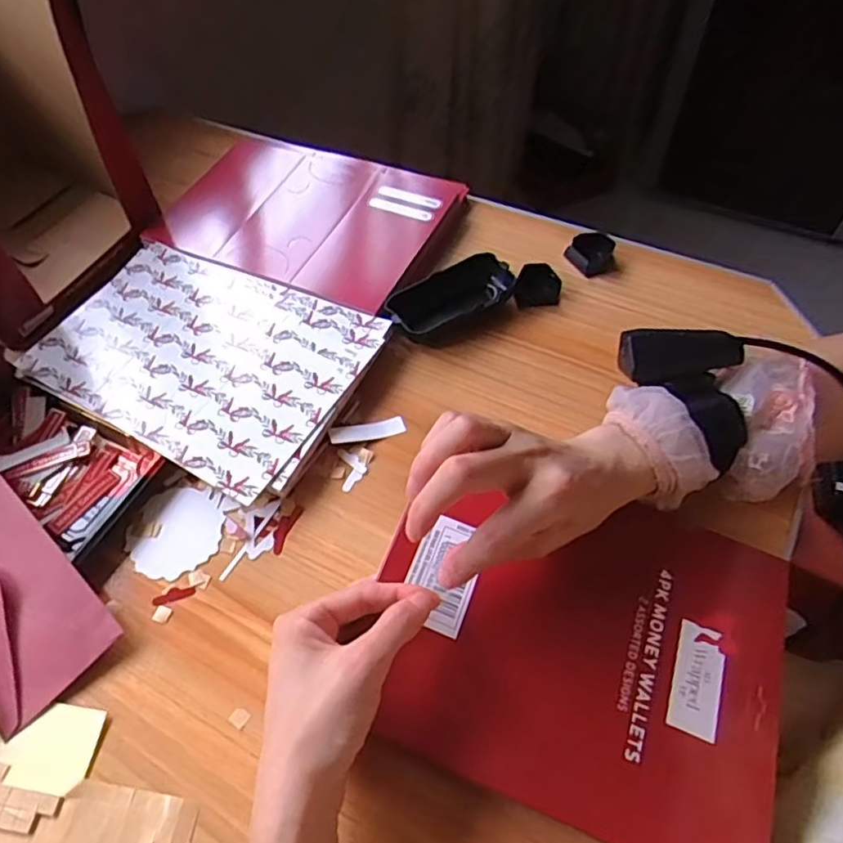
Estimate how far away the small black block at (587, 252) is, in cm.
55.4
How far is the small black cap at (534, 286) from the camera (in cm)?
53.7
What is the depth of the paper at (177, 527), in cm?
44.4
